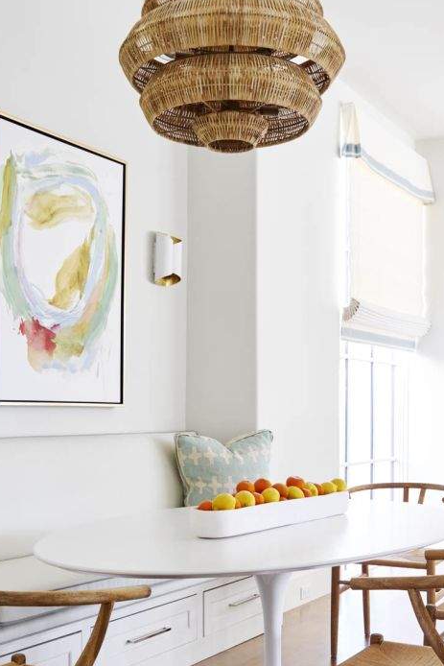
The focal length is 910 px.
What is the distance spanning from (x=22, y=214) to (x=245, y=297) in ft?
4.21

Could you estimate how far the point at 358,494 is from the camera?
19.2 ft

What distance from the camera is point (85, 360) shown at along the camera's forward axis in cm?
378

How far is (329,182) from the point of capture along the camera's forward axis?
5.17m

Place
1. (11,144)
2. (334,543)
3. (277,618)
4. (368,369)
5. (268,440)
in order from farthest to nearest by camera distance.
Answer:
(368,369)
(268,440)
(11,144)
(277,618)
(334,543)

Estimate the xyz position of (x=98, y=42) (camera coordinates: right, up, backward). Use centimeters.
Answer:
(-53, 125, -402)

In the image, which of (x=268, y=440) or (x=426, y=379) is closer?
(x=268, y=440)

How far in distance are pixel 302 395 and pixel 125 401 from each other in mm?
1099

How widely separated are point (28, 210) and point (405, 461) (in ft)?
12.5

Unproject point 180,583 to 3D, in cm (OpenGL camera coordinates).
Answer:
(-16, -99, -352)

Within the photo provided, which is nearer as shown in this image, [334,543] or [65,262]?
[334,543]

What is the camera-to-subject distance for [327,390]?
16.4 ft

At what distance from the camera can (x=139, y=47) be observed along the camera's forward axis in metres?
2.30

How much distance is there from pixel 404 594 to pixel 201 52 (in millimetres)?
3633

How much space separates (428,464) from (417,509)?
134 inches

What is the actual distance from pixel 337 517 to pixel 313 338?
2.12m

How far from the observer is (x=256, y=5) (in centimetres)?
217

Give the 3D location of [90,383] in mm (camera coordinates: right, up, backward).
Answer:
(-547, -211, -3797)

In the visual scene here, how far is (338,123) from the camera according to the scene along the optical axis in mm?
5332

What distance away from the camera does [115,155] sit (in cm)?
407

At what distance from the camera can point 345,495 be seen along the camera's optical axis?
2.88m

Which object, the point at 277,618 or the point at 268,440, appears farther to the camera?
the point at 268,440

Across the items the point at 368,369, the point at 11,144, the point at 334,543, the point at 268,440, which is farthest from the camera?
the point at 368,369
